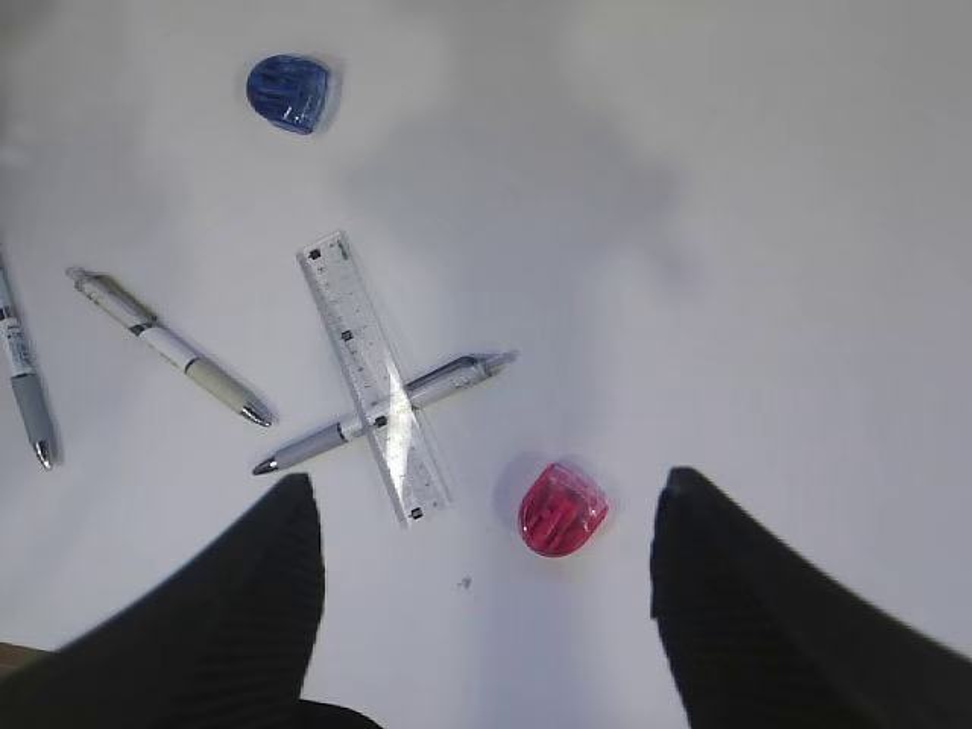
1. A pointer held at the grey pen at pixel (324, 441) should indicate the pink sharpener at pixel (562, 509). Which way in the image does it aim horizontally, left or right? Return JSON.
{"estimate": "right"}
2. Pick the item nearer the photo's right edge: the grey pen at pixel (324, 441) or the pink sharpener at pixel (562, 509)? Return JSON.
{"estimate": "the pink sharpener"}
